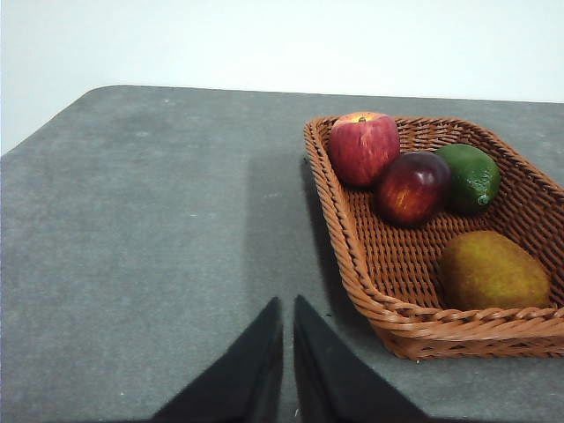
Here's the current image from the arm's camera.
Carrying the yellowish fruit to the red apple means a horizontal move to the left in the frame.
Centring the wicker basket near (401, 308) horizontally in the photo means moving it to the left.
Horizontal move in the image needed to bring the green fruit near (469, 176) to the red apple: left.
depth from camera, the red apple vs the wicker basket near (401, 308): farther
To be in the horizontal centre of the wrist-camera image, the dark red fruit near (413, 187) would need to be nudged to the left.
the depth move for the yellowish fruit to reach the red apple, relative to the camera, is farther
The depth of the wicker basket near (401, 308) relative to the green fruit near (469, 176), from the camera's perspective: closer.
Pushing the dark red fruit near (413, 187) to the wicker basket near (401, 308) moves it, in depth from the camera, closer
